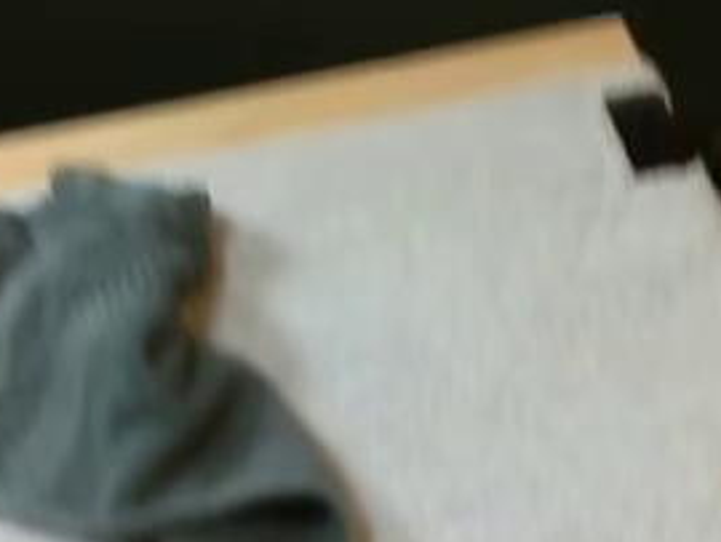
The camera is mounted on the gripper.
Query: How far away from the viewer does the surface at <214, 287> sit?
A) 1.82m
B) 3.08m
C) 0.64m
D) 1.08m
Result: C
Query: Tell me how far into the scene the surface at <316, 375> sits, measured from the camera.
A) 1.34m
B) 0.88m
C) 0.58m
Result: C
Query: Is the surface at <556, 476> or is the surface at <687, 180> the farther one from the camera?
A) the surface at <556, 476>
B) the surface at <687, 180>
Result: B
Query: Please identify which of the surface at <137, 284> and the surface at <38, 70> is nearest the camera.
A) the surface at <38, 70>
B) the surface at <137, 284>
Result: B
